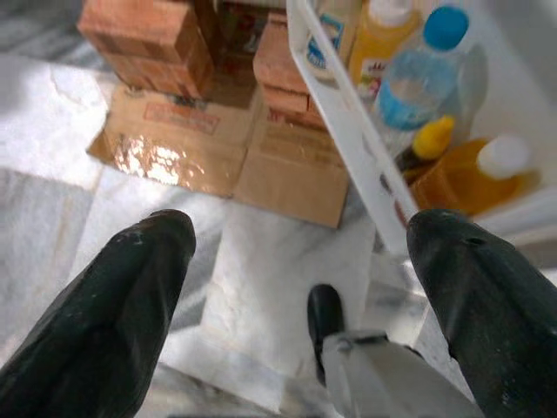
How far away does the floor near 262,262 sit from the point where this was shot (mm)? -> The camera is 743 mm from the floor near 262,262.
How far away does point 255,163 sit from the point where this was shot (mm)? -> The camera is 786 mm from point 255,163.
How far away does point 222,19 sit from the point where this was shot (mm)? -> The camera is 846 mm from point 222,19.
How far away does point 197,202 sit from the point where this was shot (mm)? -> The camera is 779 mm from point 197,202.
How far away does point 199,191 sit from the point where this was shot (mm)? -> The camera is 784 mm from point 199,191.
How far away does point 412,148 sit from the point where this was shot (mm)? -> The camera is 332 mm from point 412,148.
